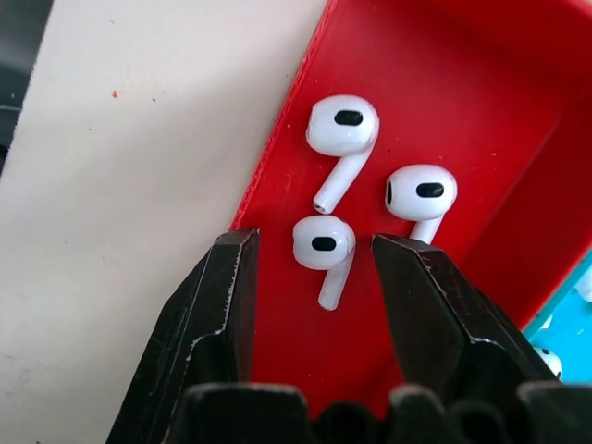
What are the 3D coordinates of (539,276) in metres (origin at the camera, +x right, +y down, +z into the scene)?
(0.059, 0.013, 0.086)

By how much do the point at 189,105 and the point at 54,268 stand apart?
0.067 m

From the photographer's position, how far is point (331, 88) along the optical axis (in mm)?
95

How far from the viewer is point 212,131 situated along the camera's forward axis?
0.332 feet

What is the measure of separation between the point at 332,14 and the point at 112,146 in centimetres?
6.8

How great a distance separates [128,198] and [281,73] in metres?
0.056

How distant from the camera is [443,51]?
9.2 cm

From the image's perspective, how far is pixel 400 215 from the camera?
99 mm

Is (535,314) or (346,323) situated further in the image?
(346,323)

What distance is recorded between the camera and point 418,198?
0.306 ft

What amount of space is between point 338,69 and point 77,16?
0.067 meters

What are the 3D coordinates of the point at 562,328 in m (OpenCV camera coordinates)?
(0.093, 0.037, 0.125)

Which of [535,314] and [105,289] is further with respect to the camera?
[105,289]

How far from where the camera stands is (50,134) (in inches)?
3.94

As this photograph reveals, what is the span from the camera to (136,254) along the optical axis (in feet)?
0.370

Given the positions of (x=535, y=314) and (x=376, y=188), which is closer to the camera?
(x=535, y=314)

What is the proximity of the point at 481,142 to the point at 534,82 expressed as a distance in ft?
0.062

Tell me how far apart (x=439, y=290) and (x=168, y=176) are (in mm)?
77

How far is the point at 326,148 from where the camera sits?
0.297 feet

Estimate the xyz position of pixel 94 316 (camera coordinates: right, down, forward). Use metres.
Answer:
(-0.065, 0.032, 0.120)

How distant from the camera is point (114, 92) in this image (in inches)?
3.84
